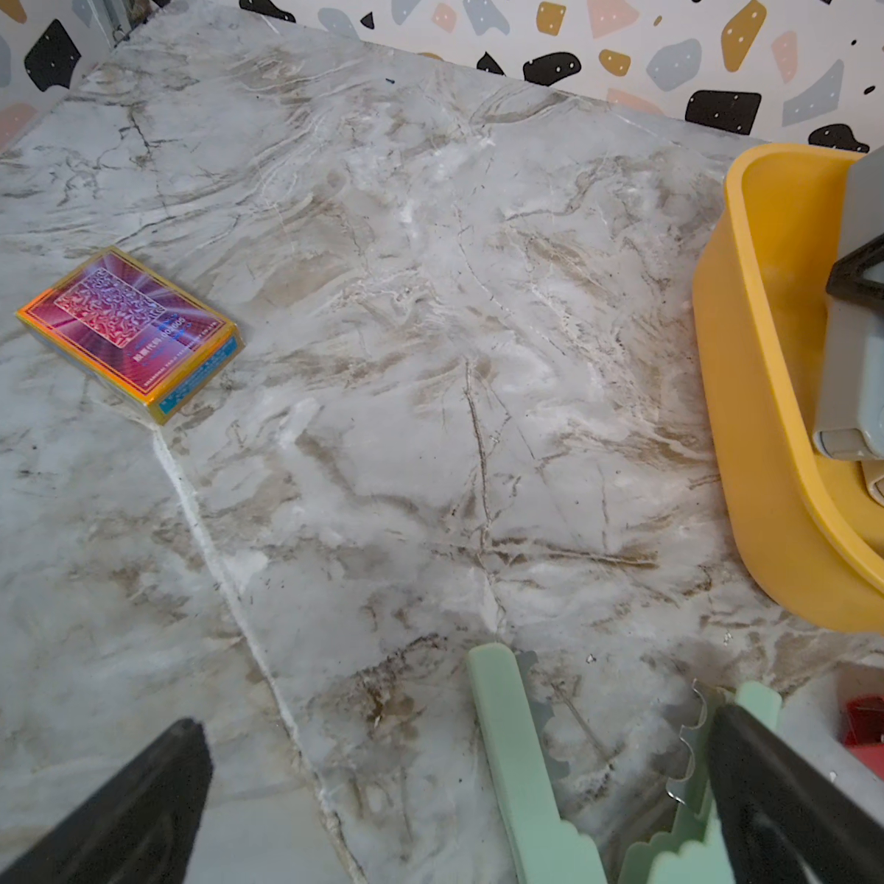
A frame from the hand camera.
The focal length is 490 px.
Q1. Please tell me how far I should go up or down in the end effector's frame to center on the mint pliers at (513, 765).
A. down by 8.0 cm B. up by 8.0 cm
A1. A. down by 8.0 cm

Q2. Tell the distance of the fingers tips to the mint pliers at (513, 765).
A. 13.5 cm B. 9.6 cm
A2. B. 9.6 cm

